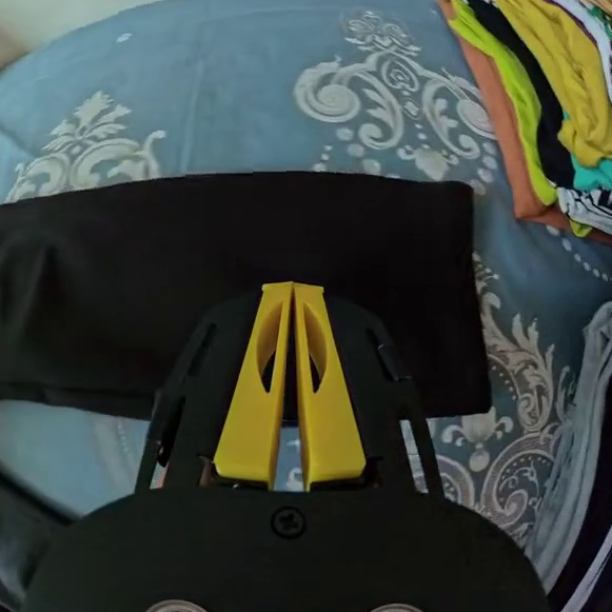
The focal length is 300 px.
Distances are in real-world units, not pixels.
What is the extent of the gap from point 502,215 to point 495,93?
15.7 centimetres

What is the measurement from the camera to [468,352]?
0.735ft

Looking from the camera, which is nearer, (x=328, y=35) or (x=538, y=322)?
(x=538, y=322)

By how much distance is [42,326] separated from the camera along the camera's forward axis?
224mm

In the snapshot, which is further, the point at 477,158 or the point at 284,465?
the point at 477,158

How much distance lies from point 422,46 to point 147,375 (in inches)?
20.85

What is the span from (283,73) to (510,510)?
20.71 inches

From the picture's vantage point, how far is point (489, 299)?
0.783 ft

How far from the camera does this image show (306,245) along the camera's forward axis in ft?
0.794

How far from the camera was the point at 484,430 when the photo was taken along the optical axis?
0.217 m

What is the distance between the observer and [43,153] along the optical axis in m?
0.274

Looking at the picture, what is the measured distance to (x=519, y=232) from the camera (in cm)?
25.3

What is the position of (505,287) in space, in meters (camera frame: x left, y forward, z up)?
(-0.186, 0.241, 0.016)

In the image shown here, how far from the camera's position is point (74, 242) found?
0.799ft

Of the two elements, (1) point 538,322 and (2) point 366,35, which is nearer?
(1) point 538,322

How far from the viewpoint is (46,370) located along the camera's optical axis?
21.5 centimetres

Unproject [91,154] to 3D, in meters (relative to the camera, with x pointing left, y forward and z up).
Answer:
(0.259, 0.271, 0.183)

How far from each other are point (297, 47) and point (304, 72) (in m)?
0.058

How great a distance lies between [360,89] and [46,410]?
48.5cm

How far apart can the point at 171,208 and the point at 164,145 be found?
8.8cm

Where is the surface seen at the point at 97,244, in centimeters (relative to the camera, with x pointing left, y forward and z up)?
(20.5, 24.3, 5.9)
